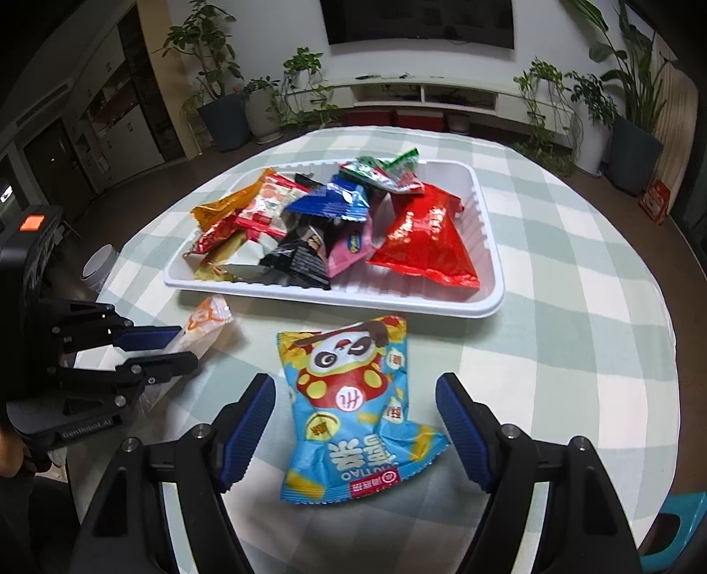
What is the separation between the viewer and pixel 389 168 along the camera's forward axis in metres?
0.20

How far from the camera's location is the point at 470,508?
10.4cm

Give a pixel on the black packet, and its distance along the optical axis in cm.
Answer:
[301, 256], 18.2 cm

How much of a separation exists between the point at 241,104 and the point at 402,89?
1319mm

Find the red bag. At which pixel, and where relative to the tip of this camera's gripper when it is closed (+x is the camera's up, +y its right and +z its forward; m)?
(424, 239), offset (0.082, 0.046, 0.044)

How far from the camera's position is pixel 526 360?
142 millimetres

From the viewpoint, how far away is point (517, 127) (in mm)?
1433

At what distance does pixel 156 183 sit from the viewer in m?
2.07

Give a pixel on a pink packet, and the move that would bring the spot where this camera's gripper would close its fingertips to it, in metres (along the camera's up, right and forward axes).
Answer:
(351, 247), offset (0.079, -0.003, 0.063)

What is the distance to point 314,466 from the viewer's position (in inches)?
4.42

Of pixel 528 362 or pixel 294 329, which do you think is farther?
pixel 294 329

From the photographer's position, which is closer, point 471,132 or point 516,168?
point 516,168

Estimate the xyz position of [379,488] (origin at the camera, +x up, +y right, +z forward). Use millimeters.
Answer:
(-82, 11, 102)

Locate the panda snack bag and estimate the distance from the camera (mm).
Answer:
(354, 411), 117 mm

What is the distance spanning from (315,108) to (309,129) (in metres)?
0.19

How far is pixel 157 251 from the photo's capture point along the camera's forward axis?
0.29m

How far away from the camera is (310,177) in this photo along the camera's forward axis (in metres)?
0.28

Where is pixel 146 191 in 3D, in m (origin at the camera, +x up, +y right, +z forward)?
(1.205, -2.167, 2.026)

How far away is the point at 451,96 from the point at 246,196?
2.01 meters

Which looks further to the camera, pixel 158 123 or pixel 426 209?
pixel 158 123

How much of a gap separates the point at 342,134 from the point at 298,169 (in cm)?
16.8
